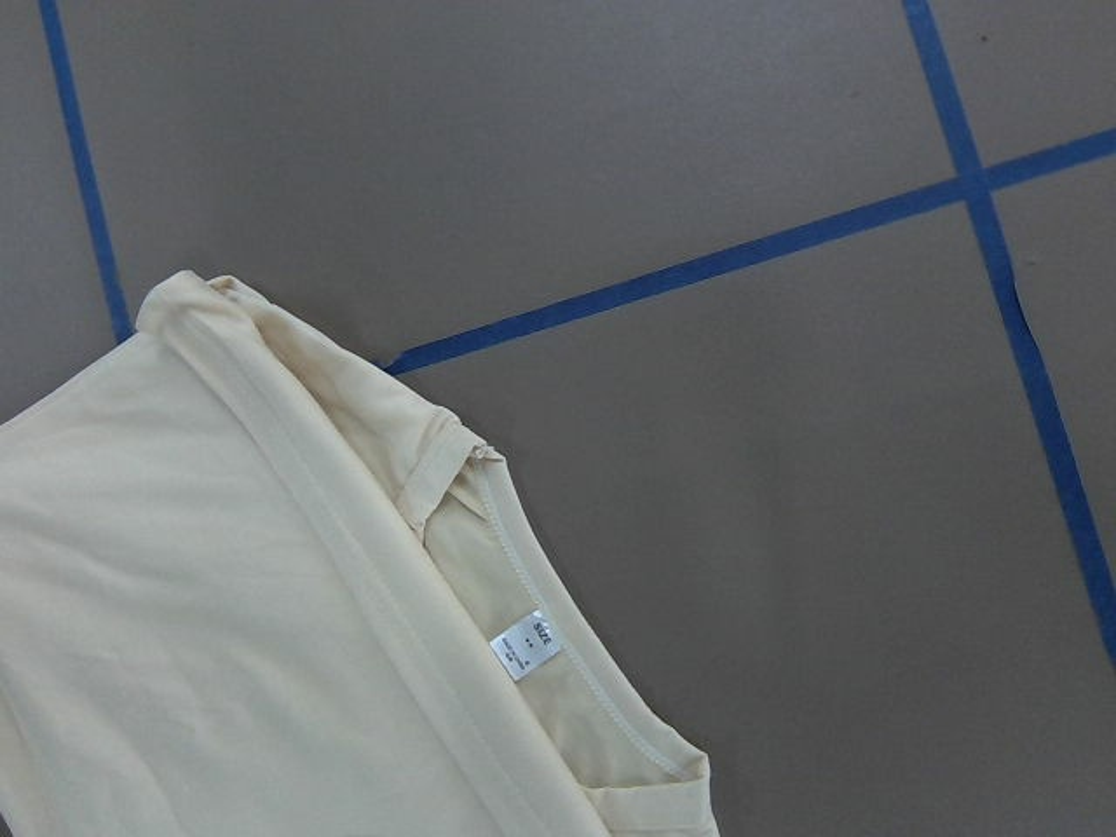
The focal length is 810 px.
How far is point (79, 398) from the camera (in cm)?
40.2
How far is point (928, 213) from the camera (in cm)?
33.5
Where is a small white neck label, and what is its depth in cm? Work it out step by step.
Pixel: (529, 644)
Endpoints: (500, 662), (549, 629)
Size in the image = √((549 − 500)² + (662 − 629)²) = 59 px
Physical size ≈ 2.6 cm
Distance = focal length × physical size ÷ size in the image = 810 × 2.6 ÷ 59 = 35.7 cm
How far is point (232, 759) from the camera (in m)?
0.376
